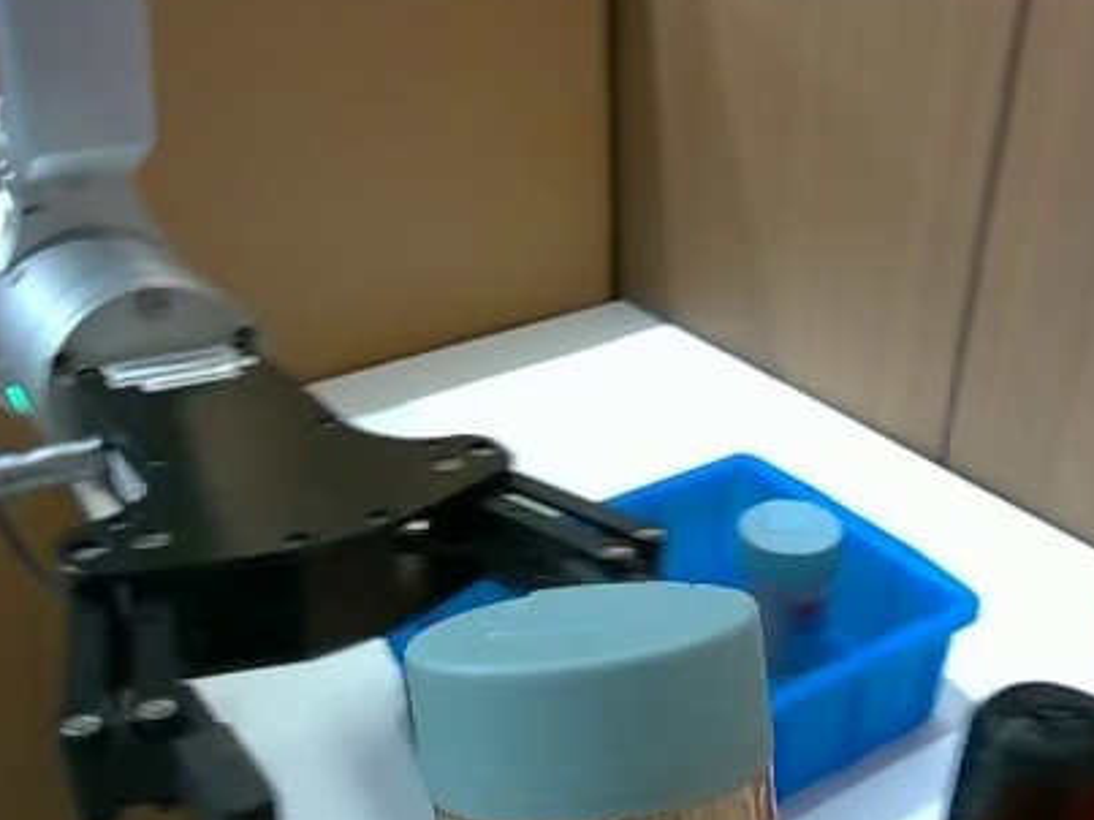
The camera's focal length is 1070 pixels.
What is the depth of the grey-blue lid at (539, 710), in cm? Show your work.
Physical size ~ 4.2 cm
Edge pixels: (415, 725), (763, 684)
Size in the image = sqrt((763 - 415)**2 + (725 - 684)**2) = 350 px
Depth = focal length * physical size / size in the image = 1070 * 4.2 / 350 = 12.8 cm
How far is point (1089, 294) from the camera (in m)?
0.597
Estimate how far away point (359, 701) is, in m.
0.544
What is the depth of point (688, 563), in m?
0.608
